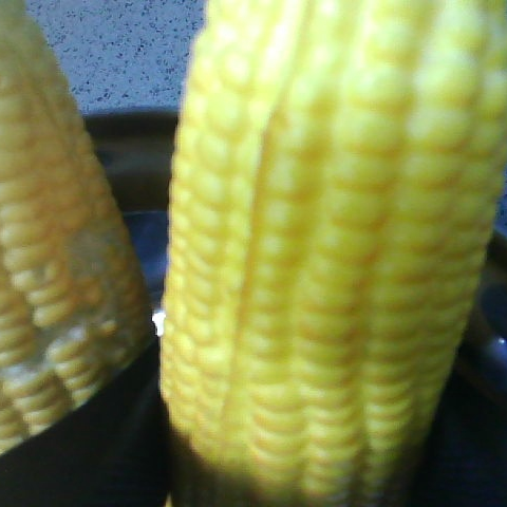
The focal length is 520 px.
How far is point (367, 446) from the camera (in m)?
0.081
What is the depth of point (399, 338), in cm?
7.2
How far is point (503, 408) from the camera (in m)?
0.083
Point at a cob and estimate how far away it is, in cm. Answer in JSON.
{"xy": [345, 131], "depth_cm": 5.8}
